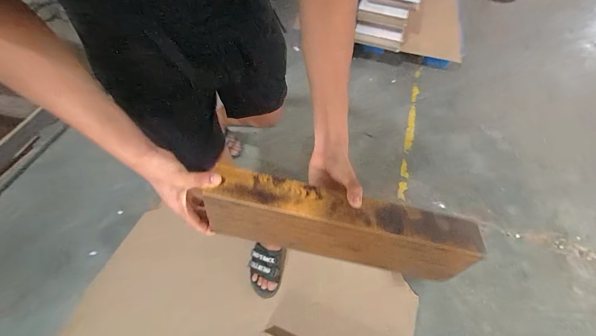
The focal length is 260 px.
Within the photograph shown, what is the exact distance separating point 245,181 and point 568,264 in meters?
1.604

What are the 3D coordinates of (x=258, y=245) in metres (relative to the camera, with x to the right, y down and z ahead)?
(-0.154, 0.299, 1.021)

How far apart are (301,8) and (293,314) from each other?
1.059 meters

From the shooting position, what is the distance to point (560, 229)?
1298 millimetres

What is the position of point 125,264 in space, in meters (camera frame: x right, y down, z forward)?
(-0.682, 0.382, 1.046)

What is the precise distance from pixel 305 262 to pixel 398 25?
4.913ft

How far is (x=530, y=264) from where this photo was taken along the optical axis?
124.7 cm

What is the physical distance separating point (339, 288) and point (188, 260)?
691 mm

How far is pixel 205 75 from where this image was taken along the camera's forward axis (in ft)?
1.837

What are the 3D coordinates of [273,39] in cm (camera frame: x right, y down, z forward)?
(-6.2, -31.9, 66.0)

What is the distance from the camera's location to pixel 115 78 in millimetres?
446

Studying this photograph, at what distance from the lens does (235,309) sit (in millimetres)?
1244

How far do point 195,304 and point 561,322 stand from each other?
5.024ft

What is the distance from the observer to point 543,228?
1326 mm

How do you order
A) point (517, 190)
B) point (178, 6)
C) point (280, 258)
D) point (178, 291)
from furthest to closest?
point (517, 190) → point (178, 291) → point (280, 258) → point (178, 6)

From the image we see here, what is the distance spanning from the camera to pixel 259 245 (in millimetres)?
1023

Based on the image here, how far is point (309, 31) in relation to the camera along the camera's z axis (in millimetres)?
450

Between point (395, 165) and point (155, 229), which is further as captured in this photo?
point (395, 165)

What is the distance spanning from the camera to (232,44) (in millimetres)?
591

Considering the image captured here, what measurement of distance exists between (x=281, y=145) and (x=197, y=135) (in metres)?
1.017

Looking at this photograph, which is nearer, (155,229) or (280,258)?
(280,258)

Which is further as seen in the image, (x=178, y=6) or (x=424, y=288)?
(x=424, y=288)

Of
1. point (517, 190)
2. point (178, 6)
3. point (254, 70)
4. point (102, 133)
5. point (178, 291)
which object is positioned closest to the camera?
point (102, 133)
